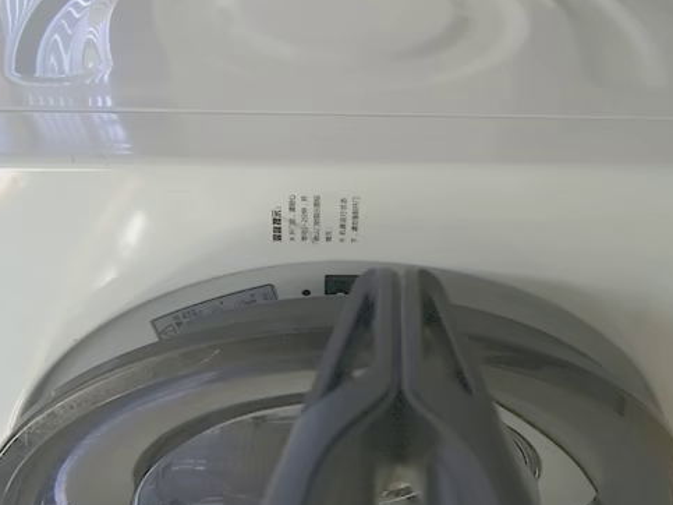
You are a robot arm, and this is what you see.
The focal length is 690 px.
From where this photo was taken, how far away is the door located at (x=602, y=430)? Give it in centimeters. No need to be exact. 37 cm
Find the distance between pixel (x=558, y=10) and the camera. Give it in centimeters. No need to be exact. 48 cm
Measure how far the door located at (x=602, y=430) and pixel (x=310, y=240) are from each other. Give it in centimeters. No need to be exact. 19 cm
